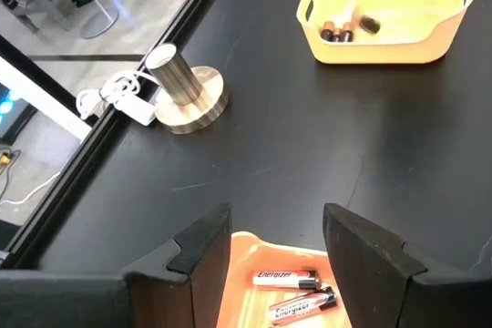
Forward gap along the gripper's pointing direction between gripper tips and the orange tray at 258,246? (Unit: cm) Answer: 9.7 cm
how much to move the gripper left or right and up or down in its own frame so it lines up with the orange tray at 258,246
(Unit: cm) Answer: left by 0.5 cm, down by 8.0 cm
